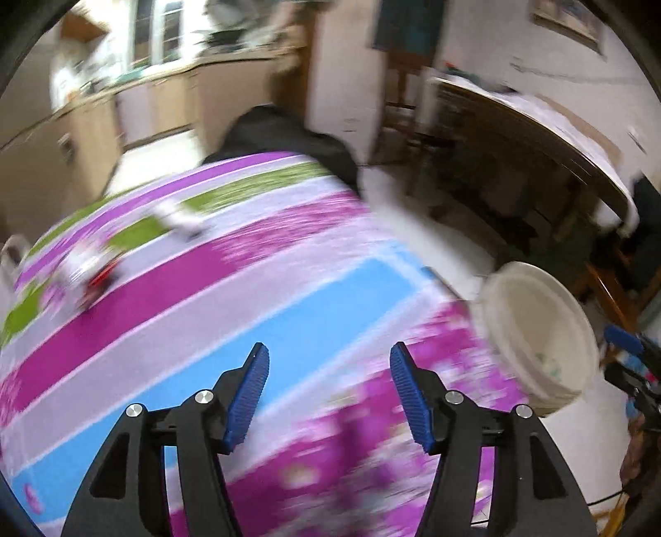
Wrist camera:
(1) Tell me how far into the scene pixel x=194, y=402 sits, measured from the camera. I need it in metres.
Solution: 0.066 meters
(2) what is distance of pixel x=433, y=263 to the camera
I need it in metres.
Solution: 1.045 meters
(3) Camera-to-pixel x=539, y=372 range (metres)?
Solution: 0.201 meters
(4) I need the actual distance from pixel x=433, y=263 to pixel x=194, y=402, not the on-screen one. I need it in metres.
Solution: 1.104 meters
